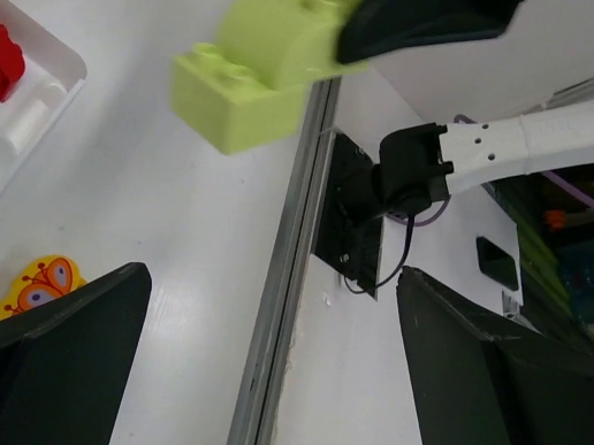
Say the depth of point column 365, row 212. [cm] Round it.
55
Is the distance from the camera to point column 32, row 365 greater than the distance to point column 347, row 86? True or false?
false
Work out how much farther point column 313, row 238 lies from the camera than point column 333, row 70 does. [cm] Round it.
37
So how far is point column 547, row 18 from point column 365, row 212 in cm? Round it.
39
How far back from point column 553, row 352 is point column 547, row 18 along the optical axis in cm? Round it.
56
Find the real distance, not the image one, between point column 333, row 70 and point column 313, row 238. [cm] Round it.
38
